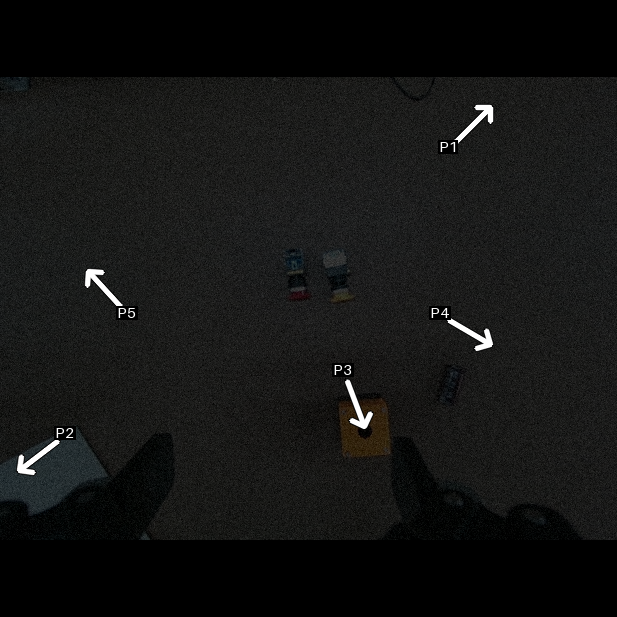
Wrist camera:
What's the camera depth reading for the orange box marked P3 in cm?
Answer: 57.5 cm
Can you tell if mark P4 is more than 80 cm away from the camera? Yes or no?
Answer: No
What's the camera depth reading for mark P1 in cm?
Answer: 57.6 cm
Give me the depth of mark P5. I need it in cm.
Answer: 62.1 cm
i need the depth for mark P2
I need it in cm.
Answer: 50.7 cm
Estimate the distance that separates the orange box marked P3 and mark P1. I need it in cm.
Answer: 53.3 cm
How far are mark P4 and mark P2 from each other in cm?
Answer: 71.5 cm
